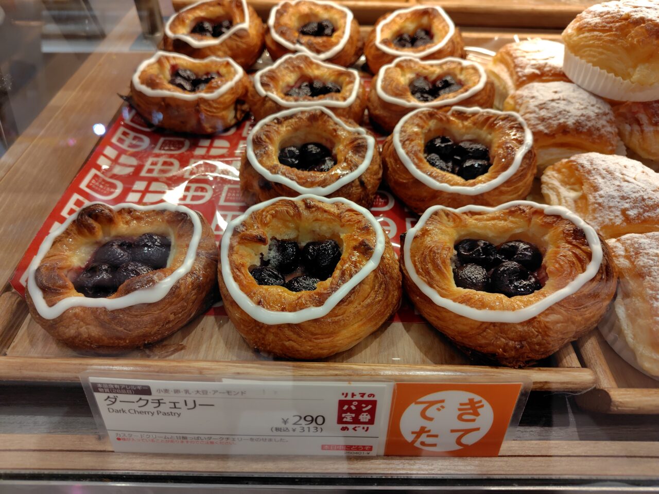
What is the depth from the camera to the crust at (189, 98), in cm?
34.5
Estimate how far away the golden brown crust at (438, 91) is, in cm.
34.6
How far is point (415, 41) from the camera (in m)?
0.388
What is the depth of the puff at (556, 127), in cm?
31.2
